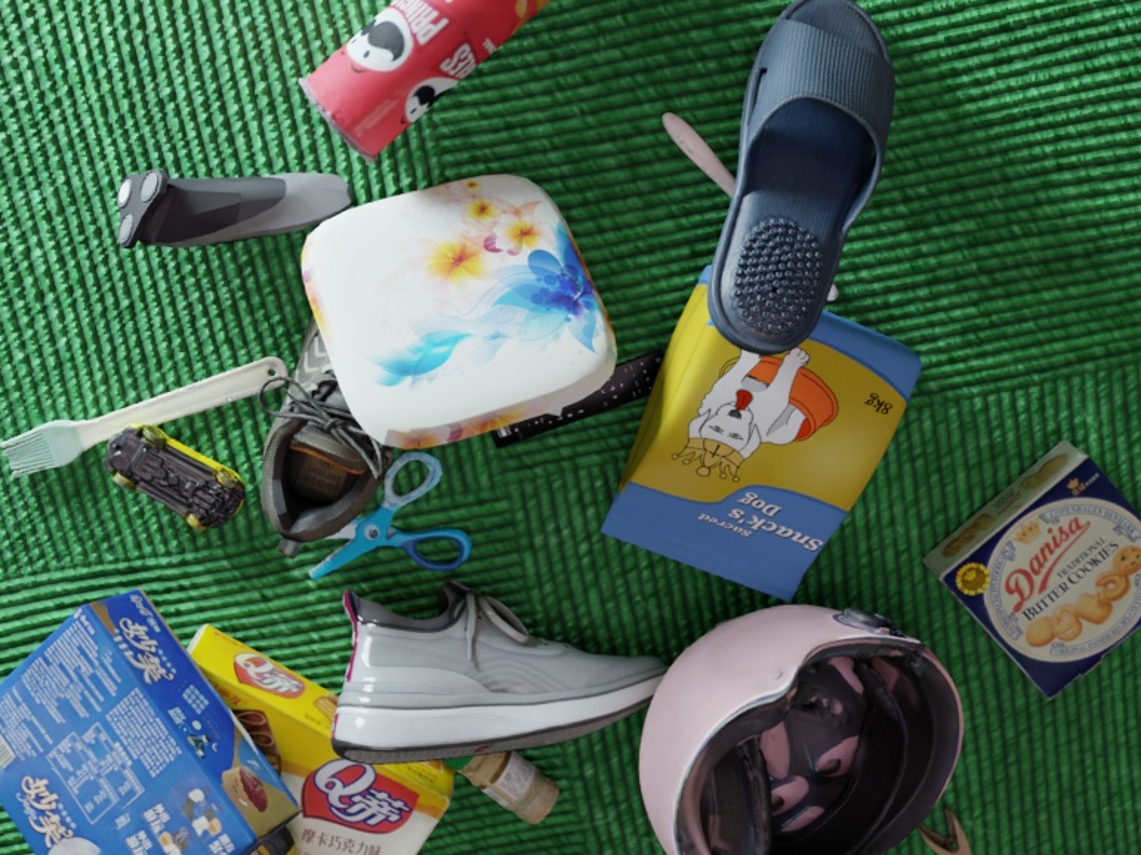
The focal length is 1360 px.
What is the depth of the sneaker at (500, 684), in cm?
101.9
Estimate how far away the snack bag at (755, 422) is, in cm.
96.2
